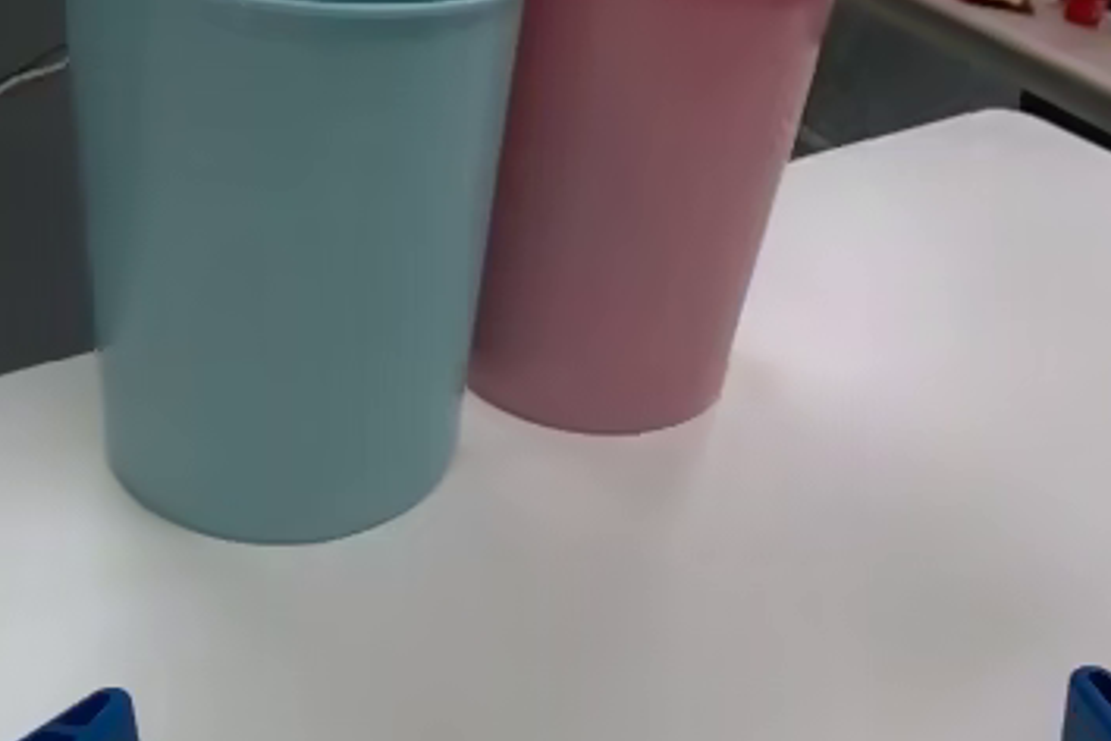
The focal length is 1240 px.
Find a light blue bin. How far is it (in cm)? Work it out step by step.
Location: (271, 205)
Opposite edges: (86, 218), (498, 173)
Size in the image = √((498 - 86)² + (218 - 173)²) = 414 px
Real size ≈ 14.6 cm
Depth = focal length × real size / size in the image = 1240 × 14.6 / 414 = 43.7 cm
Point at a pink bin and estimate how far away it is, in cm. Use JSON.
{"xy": [648, 139], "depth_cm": 49.3}
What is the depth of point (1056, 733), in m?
0.470
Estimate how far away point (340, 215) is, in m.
0.407
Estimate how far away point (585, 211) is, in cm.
51.5
